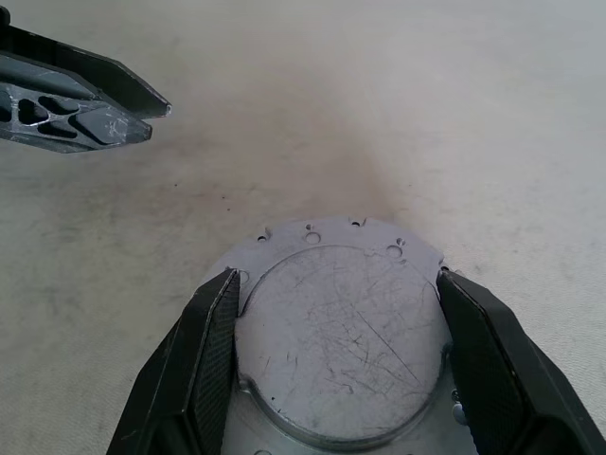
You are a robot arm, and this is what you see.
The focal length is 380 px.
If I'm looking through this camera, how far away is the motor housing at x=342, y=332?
approximately 0.09 m

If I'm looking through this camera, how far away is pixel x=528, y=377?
approximately 0.06 m

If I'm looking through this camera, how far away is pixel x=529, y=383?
approximately 0.06 m

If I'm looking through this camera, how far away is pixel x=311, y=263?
approximately 0.11 m

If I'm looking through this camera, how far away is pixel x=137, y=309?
approximately 0.12 m

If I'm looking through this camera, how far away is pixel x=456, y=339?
approximately 0.09 m

